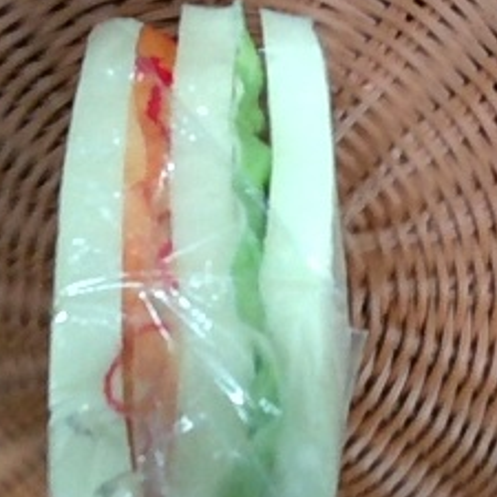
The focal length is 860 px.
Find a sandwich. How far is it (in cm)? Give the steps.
Location: (199, 330)
Endpoints: (51, 365), (347, 365)
Apparent size = 347 - 51 = 296 px
Physical size: about 4.5 cm
Depth = focal length * physical size / apparent size = 860 * 4.5 / 296 = 13.1 cm
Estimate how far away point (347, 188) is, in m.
0.227
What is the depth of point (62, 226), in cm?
13.2
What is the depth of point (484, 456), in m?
0.238
